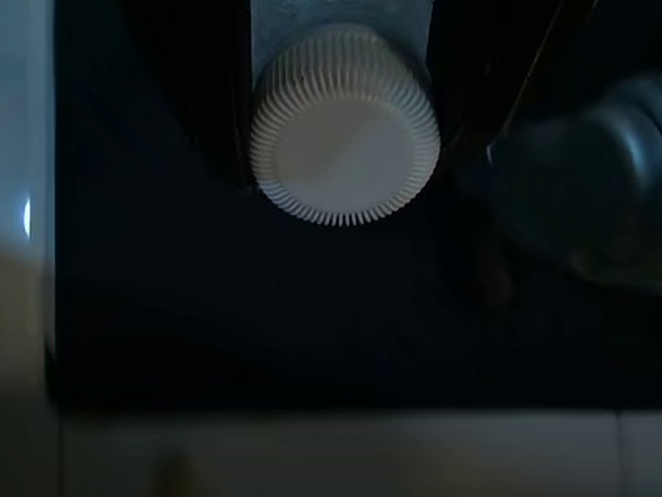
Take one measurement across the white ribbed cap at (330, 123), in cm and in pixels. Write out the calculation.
True span ≈ 2.5 cm
Opposite edges: (251, 123), (436, 123)
Apparent span = 436 - 251 = 185 px
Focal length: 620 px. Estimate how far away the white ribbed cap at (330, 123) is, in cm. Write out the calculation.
Distance from the camera = focal length * true span / apparent span = 620 * 2.5 / 185 = 8.4 cm
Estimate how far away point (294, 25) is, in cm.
9.0
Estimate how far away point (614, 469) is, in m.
0.61
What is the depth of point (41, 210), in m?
0.59
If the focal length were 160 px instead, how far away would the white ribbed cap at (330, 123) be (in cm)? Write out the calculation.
Distance from the camera = focal length * true span / apparent span = 160 * 2.5 / 185 = 2.2 cm
